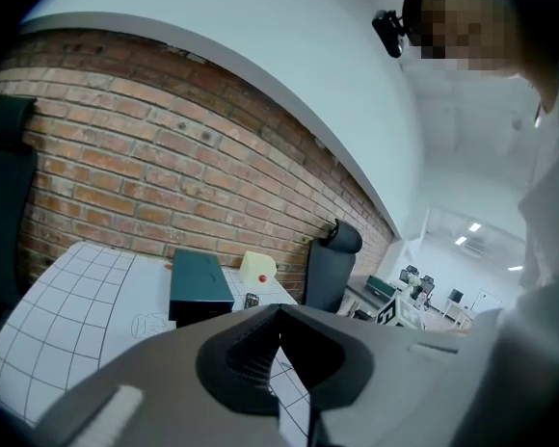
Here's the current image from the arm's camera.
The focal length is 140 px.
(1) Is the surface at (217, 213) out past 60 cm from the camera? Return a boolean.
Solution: false
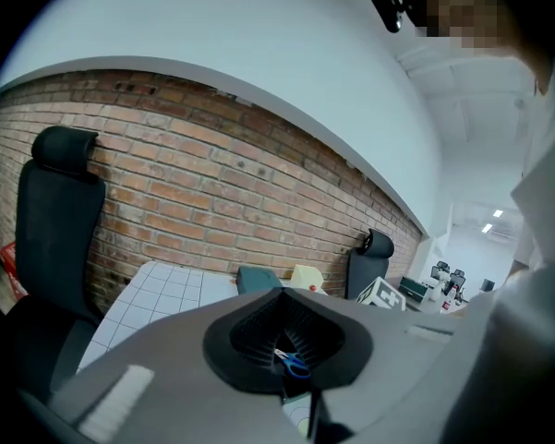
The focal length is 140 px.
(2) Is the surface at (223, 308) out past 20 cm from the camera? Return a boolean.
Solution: false
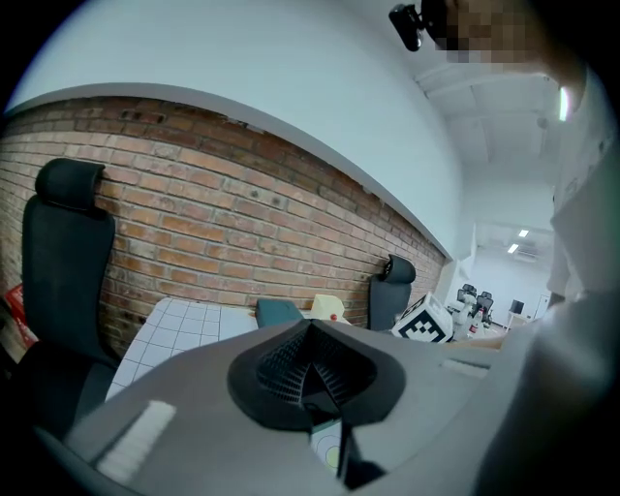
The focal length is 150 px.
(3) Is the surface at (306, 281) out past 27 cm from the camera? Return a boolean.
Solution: true
